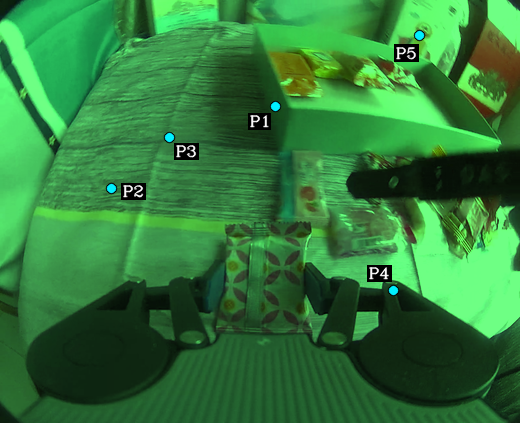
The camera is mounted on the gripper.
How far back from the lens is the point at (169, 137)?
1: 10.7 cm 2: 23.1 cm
2: 23.1 cm

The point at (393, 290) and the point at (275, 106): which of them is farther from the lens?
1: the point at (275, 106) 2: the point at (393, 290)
1: the point at (275, 106)

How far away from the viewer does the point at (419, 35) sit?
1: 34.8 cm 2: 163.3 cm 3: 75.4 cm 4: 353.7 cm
1: 34.8 cm

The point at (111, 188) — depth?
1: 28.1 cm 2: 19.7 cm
2: 19.7 cm

